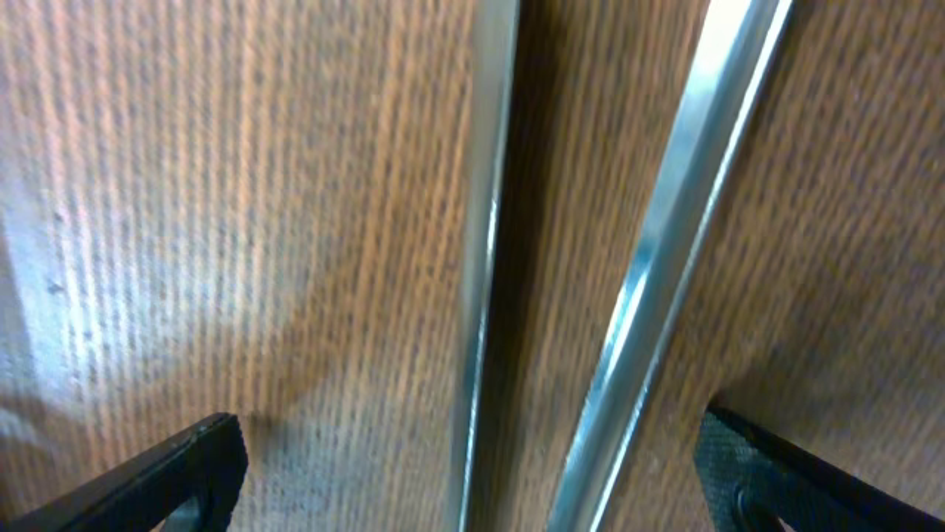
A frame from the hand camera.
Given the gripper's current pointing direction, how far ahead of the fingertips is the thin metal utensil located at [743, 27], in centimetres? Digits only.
0.7

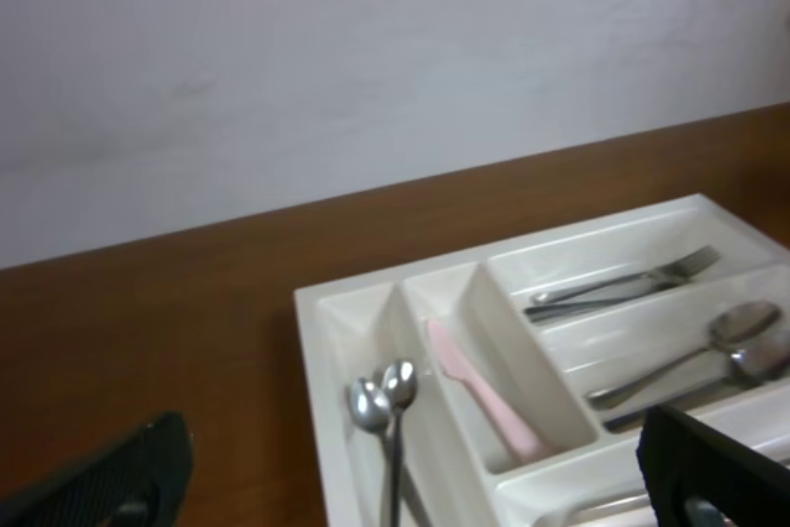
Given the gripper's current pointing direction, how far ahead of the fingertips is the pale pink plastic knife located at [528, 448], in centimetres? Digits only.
17.5

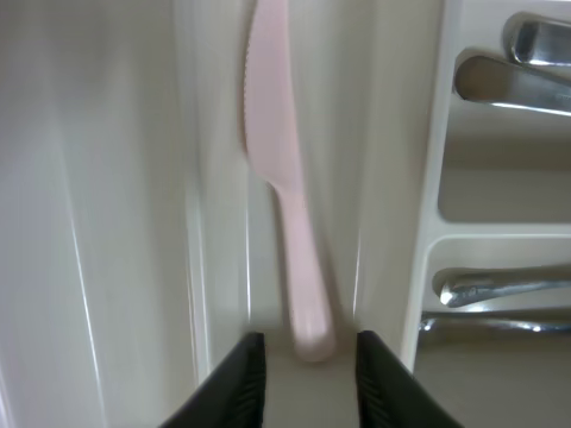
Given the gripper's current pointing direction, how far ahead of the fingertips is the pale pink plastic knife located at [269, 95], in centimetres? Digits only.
10.1

